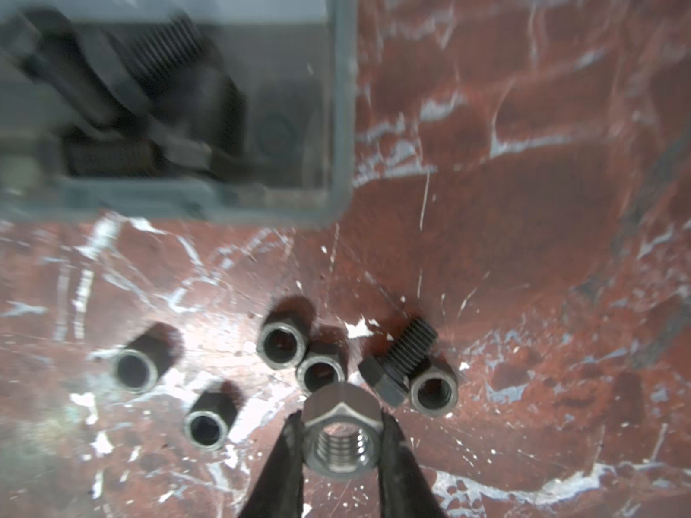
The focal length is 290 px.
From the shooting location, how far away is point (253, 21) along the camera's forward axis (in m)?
0.105

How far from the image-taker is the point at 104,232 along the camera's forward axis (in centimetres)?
12.4

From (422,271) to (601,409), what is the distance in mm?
108

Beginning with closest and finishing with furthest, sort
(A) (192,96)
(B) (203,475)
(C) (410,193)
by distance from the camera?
(A) (192,96)
(C) (410,193)
(B) (203,475)

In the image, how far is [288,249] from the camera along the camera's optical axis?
0.126 m

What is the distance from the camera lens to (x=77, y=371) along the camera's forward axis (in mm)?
136

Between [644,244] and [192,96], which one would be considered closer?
[192,96]

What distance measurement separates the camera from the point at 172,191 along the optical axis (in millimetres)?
72

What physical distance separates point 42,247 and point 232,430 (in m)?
0.116

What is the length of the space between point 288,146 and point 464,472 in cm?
16.8

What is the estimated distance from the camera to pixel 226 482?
0.489 feet

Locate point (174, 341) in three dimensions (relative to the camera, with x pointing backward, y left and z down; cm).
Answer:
(-13.4, 8.0, 3.6)

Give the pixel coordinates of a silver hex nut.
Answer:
(340, 441)

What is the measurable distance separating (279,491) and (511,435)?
12.9cm

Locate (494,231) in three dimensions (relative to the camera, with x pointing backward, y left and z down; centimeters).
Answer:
(-12.6, -6.3, -1.1)

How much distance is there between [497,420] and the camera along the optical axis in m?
0.143

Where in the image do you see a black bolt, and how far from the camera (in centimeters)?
(400, 363), 12.4 centimeters

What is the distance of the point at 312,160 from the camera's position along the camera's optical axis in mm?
116

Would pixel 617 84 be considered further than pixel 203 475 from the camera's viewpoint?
No
